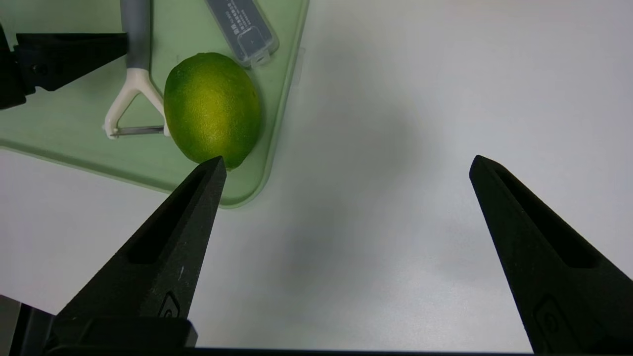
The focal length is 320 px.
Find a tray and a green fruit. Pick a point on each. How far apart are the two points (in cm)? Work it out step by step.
Tray: pixel (51, 130), depth ≈ 30.3 cm
Green fruit: pixel (211, 99), depth ≈ 20.6 cm
Difference across the image ≈ 18.6 cm
Depth difference = 30.3 - 20.6 = 9.7 cm
Distance = √(difference across the image² + depth difference²) = √(18.6² + 9.7²) = 21.0 cm
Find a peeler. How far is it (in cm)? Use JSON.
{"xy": [137, 77], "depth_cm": 27.0}
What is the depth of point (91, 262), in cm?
29.4
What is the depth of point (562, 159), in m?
0.22
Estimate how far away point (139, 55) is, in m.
0.27
